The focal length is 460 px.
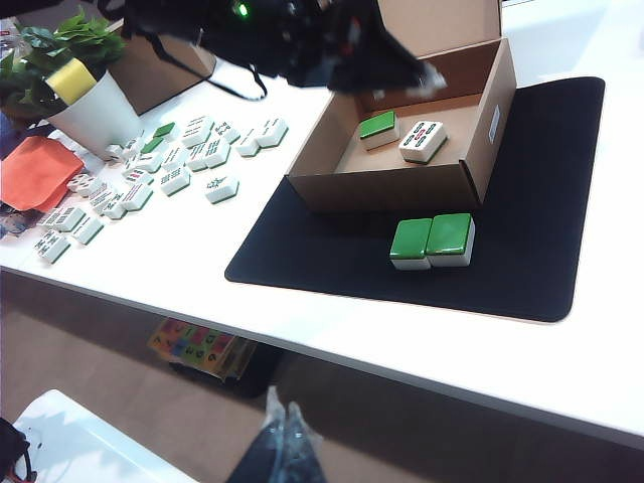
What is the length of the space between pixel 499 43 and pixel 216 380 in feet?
4.200

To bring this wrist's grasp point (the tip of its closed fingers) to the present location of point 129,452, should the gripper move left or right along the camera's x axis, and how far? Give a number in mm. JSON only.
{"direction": "left", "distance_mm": 185}

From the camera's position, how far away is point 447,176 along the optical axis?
0.407 meters

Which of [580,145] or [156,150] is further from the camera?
[156,150]

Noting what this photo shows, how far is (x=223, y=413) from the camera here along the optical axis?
135.5 centimetres

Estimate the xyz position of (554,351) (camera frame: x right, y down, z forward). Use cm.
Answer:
(15.4, 7.6, 31.2)

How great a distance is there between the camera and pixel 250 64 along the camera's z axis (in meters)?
0.318

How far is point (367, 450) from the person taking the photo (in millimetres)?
1108

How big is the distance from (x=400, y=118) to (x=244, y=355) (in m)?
0.992

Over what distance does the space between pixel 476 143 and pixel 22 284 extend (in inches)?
113.15

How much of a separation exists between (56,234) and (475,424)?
935mm

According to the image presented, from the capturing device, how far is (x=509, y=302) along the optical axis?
348 mm

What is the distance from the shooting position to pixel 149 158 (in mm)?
830

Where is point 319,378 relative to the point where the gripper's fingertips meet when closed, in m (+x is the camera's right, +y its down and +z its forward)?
(-0.015, 0.358, 1.209)

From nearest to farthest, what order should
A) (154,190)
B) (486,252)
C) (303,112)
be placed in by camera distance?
(486,252) < (303,112) < (154,190)

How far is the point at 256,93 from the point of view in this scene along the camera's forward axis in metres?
0.852

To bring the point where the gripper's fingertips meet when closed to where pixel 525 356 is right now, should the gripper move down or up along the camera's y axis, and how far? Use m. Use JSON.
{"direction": "down", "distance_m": 0.044}

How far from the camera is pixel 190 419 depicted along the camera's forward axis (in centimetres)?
140.0

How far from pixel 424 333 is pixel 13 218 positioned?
912 millimetres

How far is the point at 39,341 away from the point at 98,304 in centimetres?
33.0

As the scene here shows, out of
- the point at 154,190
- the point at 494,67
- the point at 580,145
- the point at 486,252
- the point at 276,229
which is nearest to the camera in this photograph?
the point at 486,252

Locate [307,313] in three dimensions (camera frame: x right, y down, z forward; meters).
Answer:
(-0.020, 0.070, 0.438)

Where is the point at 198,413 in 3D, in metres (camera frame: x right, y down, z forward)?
(-0.393, 0.527, 1.400)

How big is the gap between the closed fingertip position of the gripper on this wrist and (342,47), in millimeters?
240

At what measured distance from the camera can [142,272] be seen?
625 mm

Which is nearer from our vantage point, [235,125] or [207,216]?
[207,216]

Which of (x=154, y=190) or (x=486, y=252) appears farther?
(x=154, y=190)
